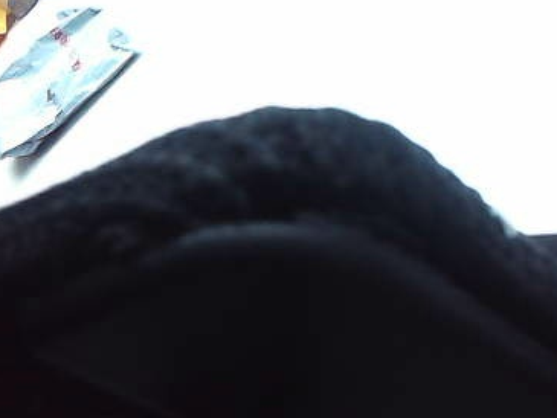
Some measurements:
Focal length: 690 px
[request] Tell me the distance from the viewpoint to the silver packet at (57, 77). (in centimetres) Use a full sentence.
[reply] The scene depth at the silver packet at (57, 77) is 90.9 cm.
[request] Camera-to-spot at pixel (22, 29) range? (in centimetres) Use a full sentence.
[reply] The picture puts the spot at pixel (22, 29) at a depth of 156.1 cm.
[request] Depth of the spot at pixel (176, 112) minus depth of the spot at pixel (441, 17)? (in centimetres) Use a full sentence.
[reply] The spot at pixel (176, 112) is farther from the camera than the spot at pixel (441, 17) by 20.3 cm.
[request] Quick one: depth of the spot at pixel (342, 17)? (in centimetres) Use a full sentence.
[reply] Looking through the camera, the spot at pixel (342, 17) is about 56.4 cm away.
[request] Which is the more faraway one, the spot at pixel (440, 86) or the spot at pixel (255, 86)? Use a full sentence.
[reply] Of the spot at pixel (440, 86) and the spot at pixel (255, 86), the more distant from the viewpoint is the spot at pixel (255, 86).
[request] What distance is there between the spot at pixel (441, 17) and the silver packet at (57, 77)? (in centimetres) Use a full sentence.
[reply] The straight-line distance between the spot at pixel (441, 17) and the silver packet at (57, 77) is 59.5 cm.
